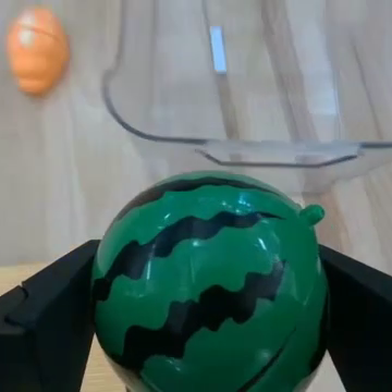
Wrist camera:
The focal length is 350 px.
The camera sees the spot at [213, 67] at a depth of 294 mm.
The camera sees the green striped ball located at [209, 285] at a depth of 68 mm.
The camera sees the spot at [98, 222] at a depth of 253 mm.
The camera sees the spot at [356, 331] at a depth of 80 mm.
The camera sees the spot at [350, 272] at a depth of 84 mm.
